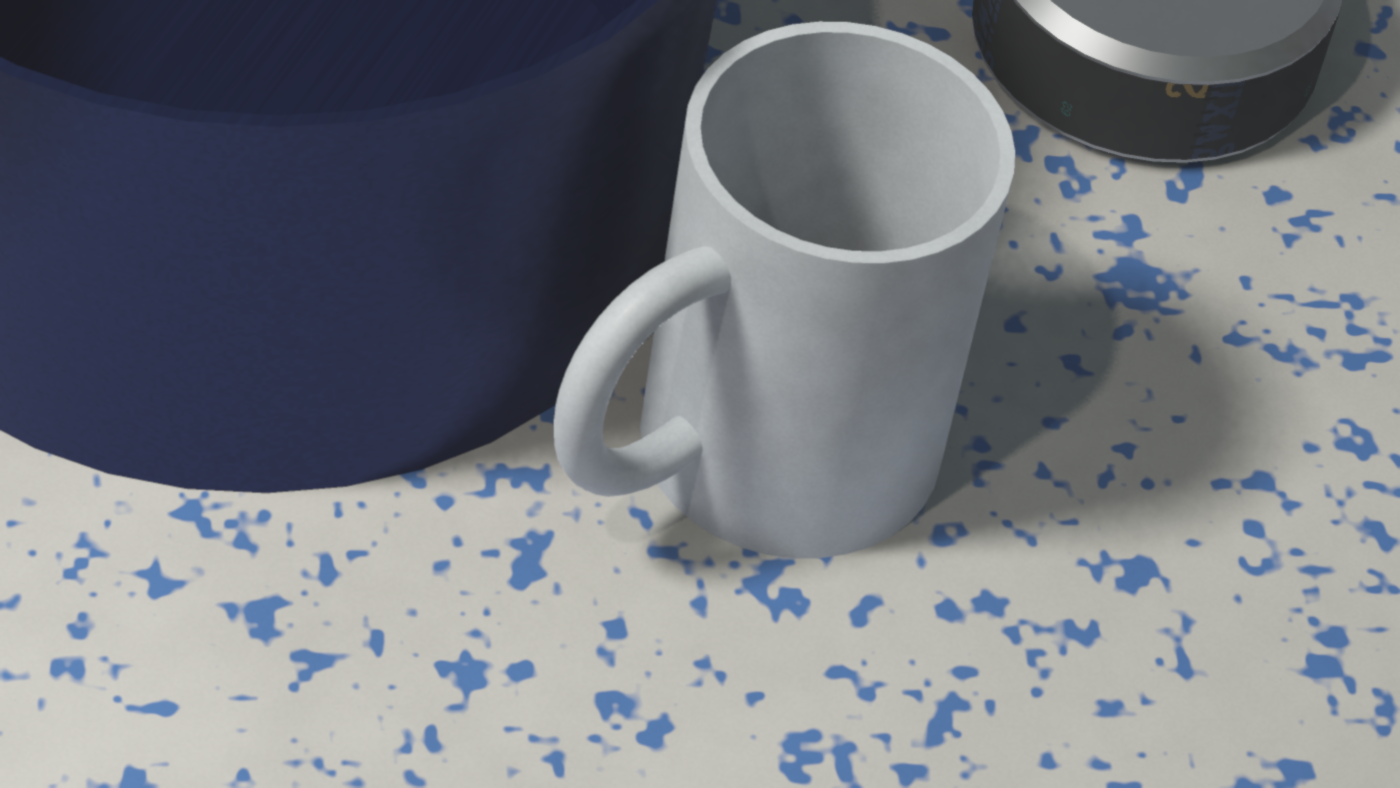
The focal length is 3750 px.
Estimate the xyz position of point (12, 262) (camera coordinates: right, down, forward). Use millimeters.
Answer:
(-137, -26, 750)

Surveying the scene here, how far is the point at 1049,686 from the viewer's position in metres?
0.784

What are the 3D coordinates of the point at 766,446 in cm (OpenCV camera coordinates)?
(1.4, 1.1, 77.2)

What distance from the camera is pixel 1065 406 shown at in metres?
0.834

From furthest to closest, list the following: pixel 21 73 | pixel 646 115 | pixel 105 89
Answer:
pixel 105 89 > pixel 646 115 > pixel 21 73

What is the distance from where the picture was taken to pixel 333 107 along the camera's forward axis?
863mm

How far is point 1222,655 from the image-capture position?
79.4 centimetres

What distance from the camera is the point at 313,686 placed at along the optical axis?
764mm

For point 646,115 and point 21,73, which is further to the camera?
point 646,115

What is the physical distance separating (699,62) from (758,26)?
11.0cm

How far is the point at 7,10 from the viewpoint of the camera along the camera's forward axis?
872 mm

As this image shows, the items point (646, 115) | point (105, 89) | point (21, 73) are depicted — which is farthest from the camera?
point (105, 89)

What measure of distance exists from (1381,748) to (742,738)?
0.134 metres

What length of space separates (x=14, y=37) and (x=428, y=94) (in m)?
0.096

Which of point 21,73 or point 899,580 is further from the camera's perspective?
point 899,580

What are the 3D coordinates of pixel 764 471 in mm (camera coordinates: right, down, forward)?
(13, 16, 778)

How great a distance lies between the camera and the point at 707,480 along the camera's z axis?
2.589ft

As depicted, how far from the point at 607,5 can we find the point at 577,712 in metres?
0.198

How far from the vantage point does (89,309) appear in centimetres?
75.2

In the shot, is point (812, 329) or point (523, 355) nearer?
point (812, 329)

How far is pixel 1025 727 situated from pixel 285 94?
0.756 feet

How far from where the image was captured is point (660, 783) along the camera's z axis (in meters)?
0.758

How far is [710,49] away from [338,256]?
0.181m
